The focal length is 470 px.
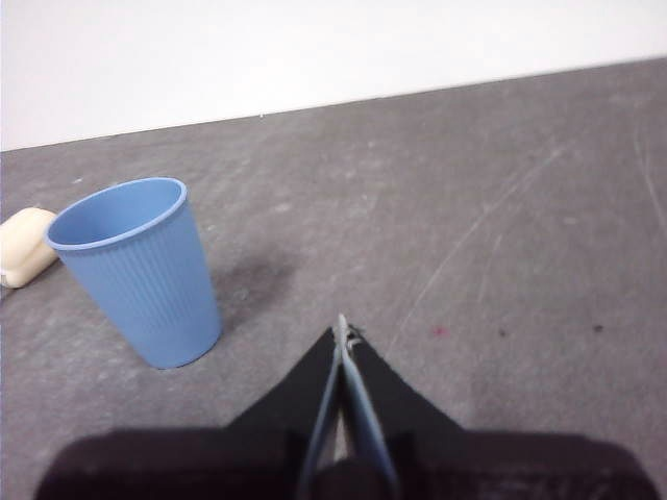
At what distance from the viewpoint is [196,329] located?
30.3cm

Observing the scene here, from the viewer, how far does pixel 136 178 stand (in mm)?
619

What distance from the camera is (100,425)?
0.281 m

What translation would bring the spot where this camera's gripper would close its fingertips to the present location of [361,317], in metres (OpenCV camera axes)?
(0.013, 0.021, 0.184)

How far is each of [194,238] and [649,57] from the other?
65.9 cm

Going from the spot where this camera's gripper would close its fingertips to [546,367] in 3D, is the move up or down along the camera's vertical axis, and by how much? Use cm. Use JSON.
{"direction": "down", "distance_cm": 3.8}

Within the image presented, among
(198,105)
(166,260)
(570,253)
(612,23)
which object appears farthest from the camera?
(198,105)

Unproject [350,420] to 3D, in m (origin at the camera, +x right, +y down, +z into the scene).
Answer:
(0.002, 0.038, 0.103)

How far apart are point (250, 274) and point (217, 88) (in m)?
0.453

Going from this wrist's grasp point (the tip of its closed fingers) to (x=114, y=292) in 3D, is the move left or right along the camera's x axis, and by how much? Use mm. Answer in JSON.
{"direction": "left", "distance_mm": 127}

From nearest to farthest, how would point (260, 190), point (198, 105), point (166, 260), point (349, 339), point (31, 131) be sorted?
1. point (349, 339)
2. point (166, 260)
3. point (260, 190)
4. point (198, 105)
5. point (31, 131)

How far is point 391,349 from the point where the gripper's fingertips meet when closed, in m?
0.161

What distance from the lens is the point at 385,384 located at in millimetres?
95

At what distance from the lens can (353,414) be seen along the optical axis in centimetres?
10.0

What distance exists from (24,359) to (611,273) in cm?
41.3

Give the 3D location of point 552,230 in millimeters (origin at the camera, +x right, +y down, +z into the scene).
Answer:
(158, -13, 352)

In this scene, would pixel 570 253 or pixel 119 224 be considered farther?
pixel 570 253

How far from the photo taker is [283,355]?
300 millimetres

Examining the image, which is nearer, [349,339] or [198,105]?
[349,339]

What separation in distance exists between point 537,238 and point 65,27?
0.733 meters

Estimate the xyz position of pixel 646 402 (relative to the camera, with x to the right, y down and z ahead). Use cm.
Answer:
(14.7, 7.4, 22.7)

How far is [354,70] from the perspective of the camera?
690 millimetres

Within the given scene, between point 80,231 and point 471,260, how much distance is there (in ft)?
0.847

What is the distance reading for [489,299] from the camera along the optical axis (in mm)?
307

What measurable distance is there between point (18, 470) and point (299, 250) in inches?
9.31

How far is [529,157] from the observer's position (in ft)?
1.499
